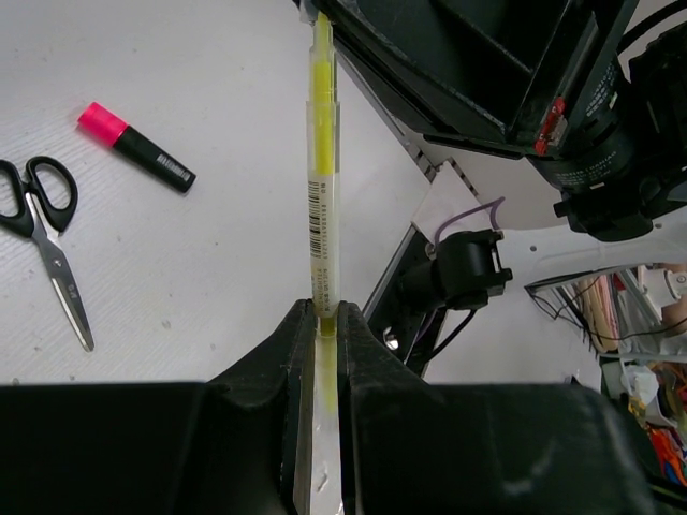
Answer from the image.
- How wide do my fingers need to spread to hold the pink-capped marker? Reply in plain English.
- It's about 24 mm across.
